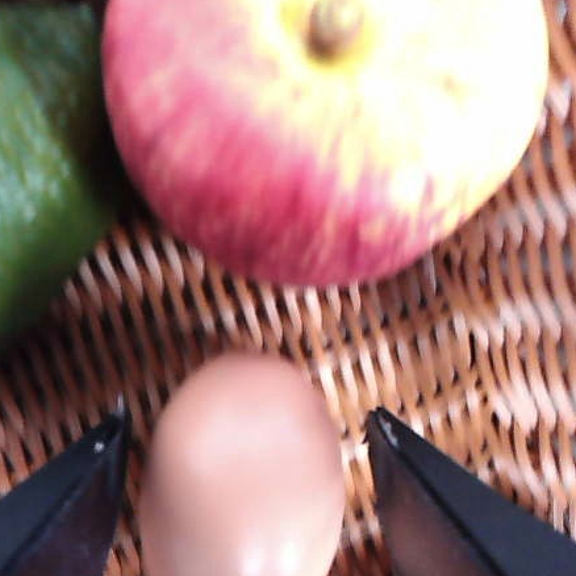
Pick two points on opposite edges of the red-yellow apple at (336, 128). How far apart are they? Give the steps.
Physical size ≈ 6.2 cm
Edges: (113, 128), (534, 128)
Apparent size = 534 − 113 = 421 px
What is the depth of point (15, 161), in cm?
9.7
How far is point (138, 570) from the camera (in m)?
0.152
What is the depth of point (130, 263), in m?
0.146
